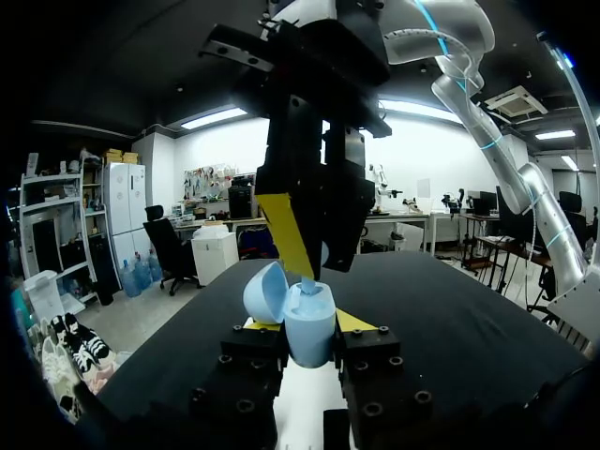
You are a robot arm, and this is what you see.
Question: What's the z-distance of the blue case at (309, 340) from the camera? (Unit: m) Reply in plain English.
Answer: The blue case at (309, 340) has a depth from the camera of 0.1m.

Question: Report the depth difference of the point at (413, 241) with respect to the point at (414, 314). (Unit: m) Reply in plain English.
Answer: Along the viewing axis, the point at (413, 241) lies beyond the point at (414, 314) by 2.3m.

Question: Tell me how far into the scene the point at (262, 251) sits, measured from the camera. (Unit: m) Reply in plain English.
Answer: In this image, the depth of the point at (262, 251) is roughly 2.8m.

